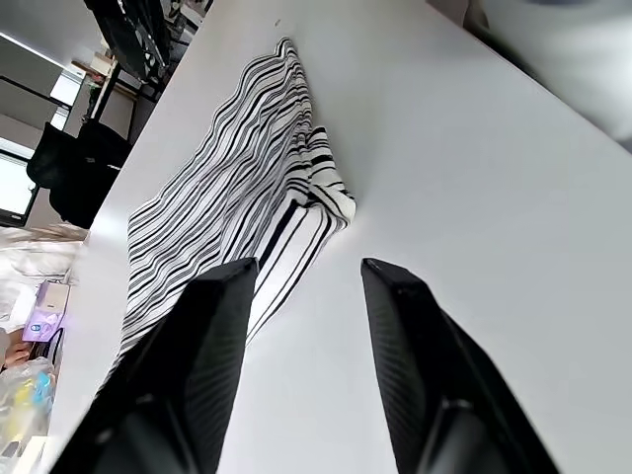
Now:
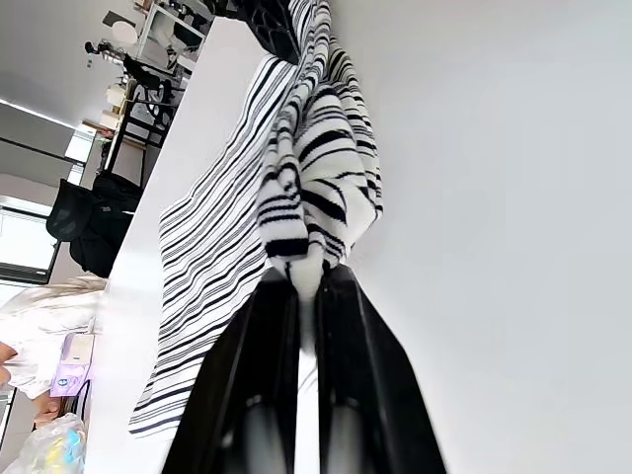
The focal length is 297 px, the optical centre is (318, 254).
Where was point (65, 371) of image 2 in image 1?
[39, 317]
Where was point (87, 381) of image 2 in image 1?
[60, 329]
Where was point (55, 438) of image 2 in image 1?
[25, 379]
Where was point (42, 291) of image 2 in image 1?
[22, 233]
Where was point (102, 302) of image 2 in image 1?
[81, 253]
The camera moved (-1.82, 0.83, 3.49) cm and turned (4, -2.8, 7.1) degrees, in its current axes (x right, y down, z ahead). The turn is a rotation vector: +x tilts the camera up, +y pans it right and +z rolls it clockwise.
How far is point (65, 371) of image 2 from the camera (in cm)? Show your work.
Match in image 1: (39, 317)
Lens distortion: small
Corrected for the turn = (39, 317) rotated by (-4, 2.8, -7.1) degrees = (70, 368)
Disparity in x = 70 - 65 = 5 px, too small to triangulate
Depth by eye ≈ 70.3 cm
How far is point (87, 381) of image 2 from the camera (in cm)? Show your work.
Match in image 1: (60, 329)
Lens distortion: small
Corrected for the turn = (60, 329) rotated by (-4, 2.8, -7.1) degrees = (91, 378)
Disparity in x = 91 - 87 = 4 px, too small to triangulate
Depth by eye ≈ 68.9 cm
